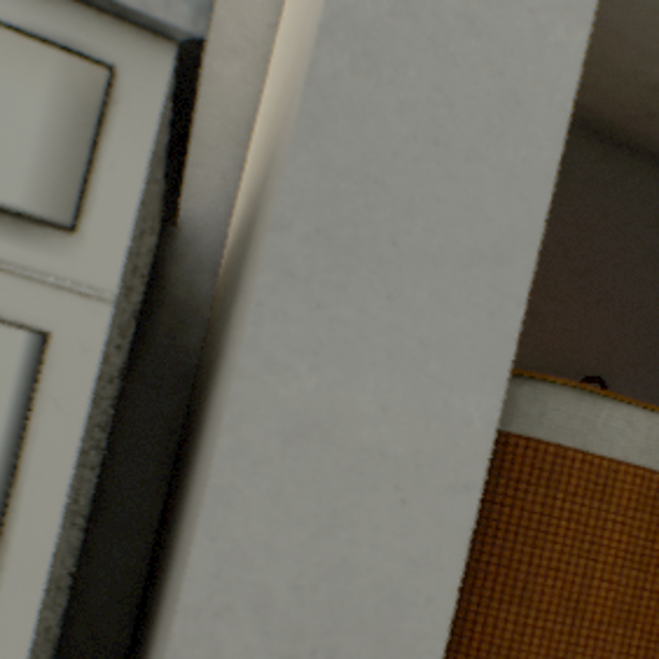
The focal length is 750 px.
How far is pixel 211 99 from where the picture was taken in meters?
1.13

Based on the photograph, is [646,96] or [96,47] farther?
[646,96]

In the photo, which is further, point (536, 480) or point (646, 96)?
point (646, 96)

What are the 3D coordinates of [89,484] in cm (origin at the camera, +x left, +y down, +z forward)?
(24, 17, 79)

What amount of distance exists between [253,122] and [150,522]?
1.86 feet

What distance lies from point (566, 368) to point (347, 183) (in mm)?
766

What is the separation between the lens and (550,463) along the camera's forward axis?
0.78 meters

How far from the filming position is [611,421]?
0.79 m

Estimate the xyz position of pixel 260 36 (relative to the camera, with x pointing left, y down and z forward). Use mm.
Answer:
(84, -382, 1155)

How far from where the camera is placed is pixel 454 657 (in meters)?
0.75

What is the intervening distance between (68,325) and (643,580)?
63cm

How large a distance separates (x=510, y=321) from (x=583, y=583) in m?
0.37

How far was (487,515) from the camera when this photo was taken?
2.56ft

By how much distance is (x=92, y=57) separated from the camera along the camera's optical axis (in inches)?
23.3

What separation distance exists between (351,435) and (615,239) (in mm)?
887

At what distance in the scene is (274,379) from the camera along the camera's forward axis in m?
0.52

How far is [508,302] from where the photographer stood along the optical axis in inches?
22.5

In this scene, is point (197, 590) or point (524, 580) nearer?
point (197, 590)

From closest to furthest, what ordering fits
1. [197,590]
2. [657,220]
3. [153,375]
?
[197,590], [153,375], [657,220]

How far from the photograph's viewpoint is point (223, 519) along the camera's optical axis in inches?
19.7

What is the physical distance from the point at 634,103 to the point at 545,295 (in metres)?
0.30

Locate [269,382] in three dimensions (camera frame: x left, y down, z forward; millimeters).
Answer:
(39, 40, 522)

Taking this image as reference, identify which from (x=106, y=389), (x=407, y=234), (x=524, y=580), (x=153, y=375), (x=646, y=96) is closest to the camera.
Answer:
(x=407, y=234)
